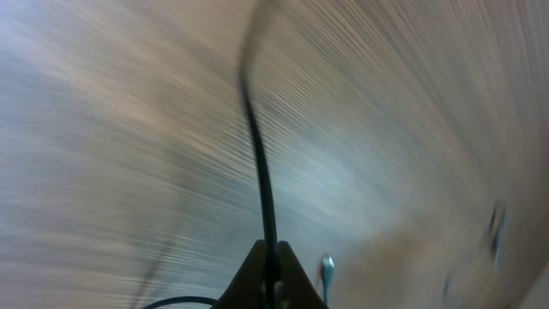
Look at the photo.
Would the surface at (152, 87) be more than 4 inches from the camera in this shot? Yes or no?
Yes
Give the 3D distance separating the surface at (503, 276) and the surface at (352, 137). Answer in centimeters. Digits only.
62.2
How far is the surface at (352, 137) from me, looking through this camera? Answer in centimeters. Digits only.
23.1
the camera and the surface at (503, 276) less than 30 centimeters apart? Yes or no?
No
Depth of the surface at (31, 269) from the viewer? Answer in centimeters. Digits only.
14.5
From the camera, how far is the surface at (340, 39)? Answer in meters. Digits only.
0.195
